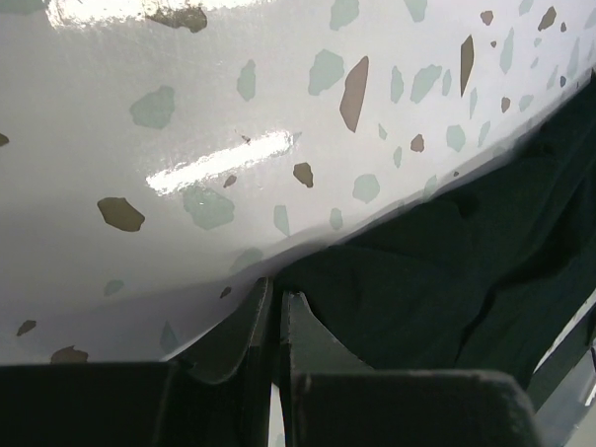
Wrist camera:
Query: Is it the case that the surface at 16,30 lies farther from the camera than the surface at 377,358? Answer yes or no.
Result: no
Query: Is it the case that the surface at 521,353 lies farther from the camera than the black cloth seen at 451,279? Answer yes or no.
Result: yes
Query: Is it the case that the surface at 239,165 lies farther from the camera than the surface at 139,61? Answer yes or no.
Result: yes
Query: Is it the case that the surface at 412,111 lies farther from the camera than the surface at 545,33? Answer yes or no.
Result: no
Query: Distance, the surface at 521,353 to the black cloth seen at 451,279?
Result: 0.213 m
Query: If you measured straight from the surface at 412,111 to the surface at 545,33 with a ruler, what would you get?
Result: 0.117 m
